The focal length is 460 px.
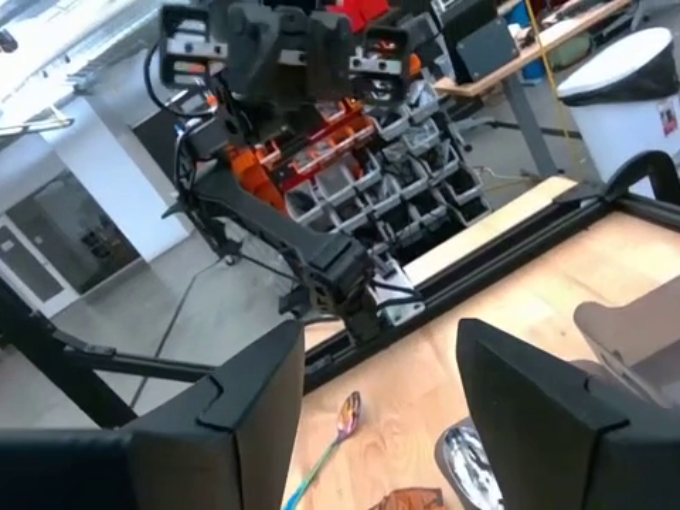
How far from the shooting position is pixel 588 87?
182.4cm

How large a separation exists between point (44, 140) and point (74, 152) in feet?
0.961

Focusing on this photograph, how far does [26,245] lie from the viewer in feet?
16.180

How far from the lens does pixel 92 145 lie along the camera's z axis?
16.414 ft

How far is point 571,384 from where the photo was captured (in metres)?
0.071

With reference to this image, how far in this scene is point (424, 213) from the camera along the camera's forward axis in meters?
2.299

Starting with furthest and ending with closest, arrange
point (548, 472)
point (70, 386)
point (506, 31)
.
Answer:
point (506, 31), point (70, 386), point (548, 472)

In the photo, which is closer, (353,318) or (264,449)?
(264,449)

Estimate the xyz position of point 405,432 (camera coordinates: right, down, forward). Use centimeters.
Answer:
(7.0, 19.0, 48.7)

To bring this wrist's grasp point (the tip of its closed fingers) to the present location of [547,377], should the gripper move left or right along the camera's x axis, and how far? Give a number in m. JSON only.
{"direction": "right", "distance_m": 0.024}

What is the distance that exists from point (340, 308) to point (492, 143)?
3460mm

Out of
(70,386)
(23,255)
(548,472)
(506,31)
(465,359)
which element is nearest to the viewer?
(548,472)

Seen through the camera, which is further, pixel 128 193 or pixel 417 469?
pixel 128 193

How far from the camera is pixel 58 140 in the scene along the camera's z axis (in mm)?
4893

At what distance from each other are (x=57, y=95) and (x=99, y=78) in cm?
47.0

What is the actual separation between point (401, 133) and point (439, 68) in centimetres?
44.8

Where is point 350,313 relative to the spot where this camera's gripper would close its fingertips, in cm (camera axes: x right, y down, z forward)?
(0.5, 6.1, 51.3)

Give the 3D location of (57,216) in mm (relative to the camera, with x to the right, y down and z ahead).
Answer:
(-3124, -429, 4988)

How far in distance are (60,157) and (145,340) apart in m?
2.464

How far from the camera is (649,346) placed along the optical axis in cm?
39.9

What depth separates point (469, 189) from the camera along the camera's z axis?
7.501ft

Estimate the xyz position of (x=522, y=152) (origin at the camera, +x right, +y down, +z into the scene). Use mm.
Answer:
(1275, -719, 3219)

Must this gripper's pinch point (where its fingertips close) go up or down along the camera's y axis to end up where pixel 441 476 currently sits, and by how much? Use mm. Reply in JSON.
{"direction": "down", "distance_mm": 185}

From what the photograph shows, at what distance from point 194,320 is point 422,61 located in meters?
2.671

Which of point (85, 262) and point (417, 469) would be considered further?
point (85, 262)

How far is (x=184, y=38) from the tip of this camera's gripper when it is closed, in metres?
0.309

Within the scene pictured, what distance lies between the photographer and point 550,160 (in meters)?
2.520
